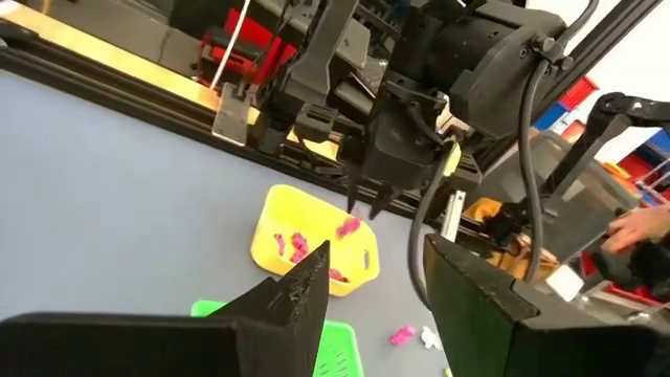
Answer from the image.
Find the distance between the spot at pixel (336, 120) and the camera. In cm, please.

31.9

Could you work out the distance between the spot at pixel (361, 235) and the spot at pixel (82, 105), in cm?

39.2

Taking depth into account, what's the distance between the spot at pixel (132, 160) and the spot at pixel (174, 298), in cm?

18.6

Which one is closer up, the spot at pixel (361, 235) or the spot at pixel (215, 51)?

spot at pixel (361, 235)

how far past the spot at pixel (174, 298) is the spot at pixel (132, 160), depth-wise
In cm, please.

8.7

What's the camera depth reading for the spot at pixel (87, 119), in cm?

40.5

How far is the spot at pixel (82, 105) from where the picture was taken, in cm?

41.6

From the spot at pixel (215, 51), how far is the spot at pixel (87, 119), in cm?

207.5

